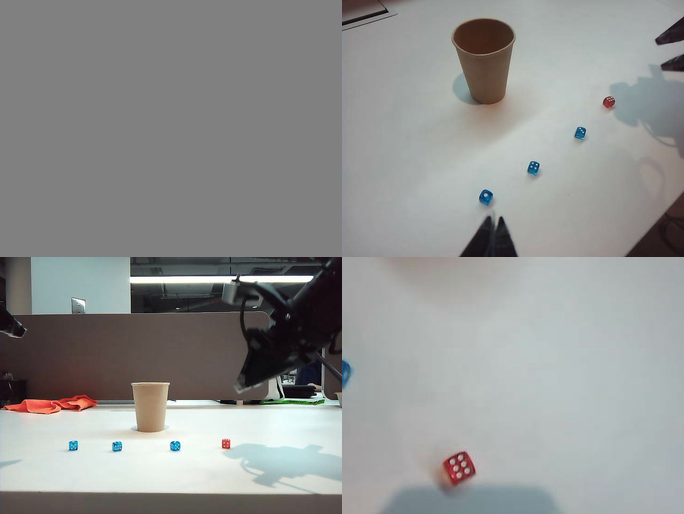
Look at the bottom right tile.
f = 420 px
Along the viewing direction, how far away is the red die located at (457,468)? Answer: Maybe 19 cm.
